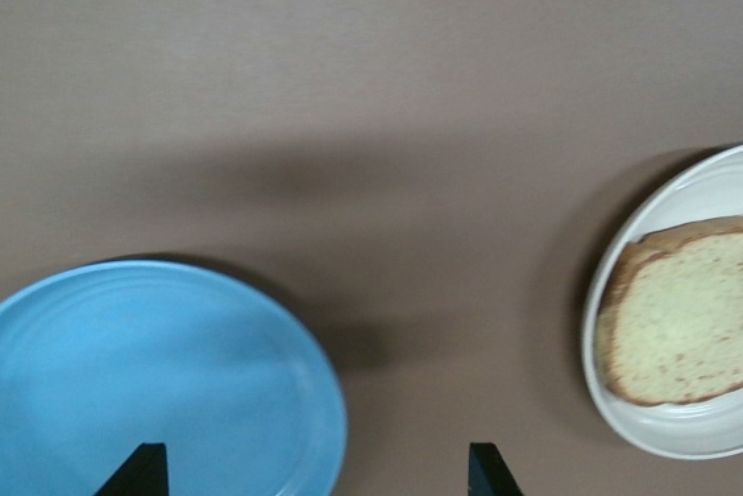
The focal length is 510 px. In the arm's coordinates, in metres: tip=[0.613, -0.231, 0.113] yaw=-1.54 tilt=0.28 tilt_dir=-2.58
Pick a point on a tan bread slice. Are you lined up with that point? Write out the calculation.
Tan bread slice: pixel (683, 323)
Going straight down, the gripper lands at: (301, 304)
Gap right in the image ≈ 0.220 m
Gap up in the image ≈ -0.023 m
Image right, in the arm's axes = (cos(yaw), sin(yaw)) = (cos(-1.54), sin(-1.54)) = (0.031, -1.000)
Image up, in the arm's axes = (-sin(yaw), cos(yaw)) = (1.000, 0.031)
Move = gap right × image right + gap up × image up = 0.220 × (0.031, -1.000) + (-0.023) × (1.000, 0.031) = (-0.016, -0.221) m
Goal = tip + move = (0.613, -0.231) + (-0.016, -0.221) = (0.597, -0.452) m
Length of the move = √((-0.016)² + (-0.221)²) = 0.222 m
Lined up (within 0.02 m)? 0.222 ≥ 0.02, so no
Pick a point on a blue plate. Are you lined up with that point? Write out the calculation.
Blue plate: pixel (106, 359)
Going straight down, the gripper lands at: (301, 304)
Gap right in the image ≈ -0.104 m
Gap up in the image ≈ -0.021 m
Image right, in the arm's axes = (cos(yaw), sin(yaw)) = (cos(-1.54), sin(-1.54)) = (0.031, -1.000)
Image up, in the arm's axes = (-sin(yaw), cos(yaw)) = (1.000, 0.031)
Move = gap right × image right + gap up × image up = -0.104 × (0.031, -1.000) + (-0.021) × (1.000, 0.031) = (-0.024, 0.103) m
Goal = tip + move = (0.613, -0.231) + (-0.024, 0.103) = (0.589, -0.128) m
Length of the move = √((-0.024)² + 0.103²) = 0.106 m
Lined up (within 0.02 m)? 0.106 ≥ 0.02, so no
